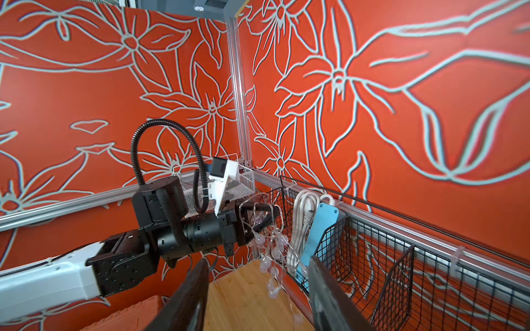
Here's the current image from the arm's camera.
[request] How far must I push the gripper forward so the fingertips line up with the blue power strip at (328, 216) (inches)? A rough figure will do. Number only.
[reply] 9
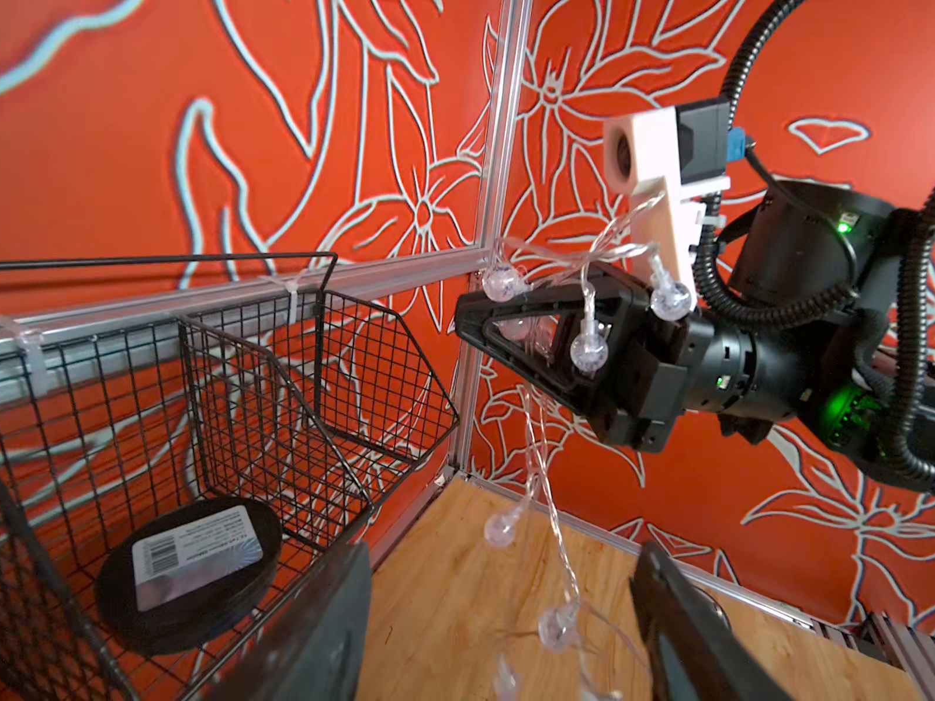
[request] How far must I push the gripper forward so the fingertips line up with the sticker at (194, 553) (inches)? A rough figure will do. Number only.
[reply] 3
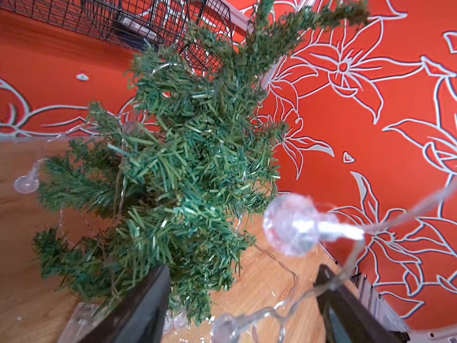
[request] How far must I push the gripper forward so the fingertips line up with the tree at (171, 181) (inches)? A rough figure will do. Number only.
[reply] 2
